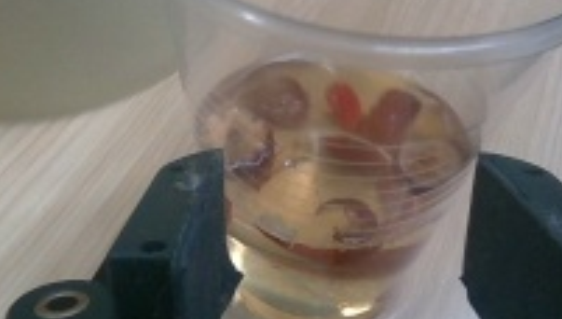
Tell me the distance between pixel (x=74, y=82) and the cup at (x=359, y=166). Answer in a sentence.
The segment joining pixel (x=74, y=82) and the cup at (x=359, y=166) has a length of 118 millimeters.
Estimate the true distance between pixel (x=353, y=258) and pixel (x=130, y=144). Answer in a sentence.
The direct distance between pixel (x=353, y=258) and pixel (x=130, y=144) works out to 88 millimeters.
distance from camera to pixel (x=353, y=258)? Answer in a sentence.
Pixel (x=353, y=258) appears at a camera distance of 118 millimeters.
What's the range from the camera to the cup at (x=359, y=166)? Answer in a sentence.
From the viewpoint of this photo, the cup at (x=359, y=166) is 86 millimeters away.
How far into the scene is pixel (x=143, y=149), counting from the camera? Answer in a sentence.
The z-distance from the camera to pixel (x=143, y=149) is 178 millimeters.
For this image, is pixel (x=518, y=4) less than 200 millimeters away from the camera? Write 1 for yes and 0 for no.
1
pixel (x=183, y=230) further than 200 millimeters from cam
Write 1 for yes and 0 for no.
0
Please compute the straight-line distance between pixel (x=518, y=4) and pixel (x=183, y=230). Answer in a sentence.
Pixel (x=518, y=4) and pixel (x=183, y=230) are 68 millimeters apart.
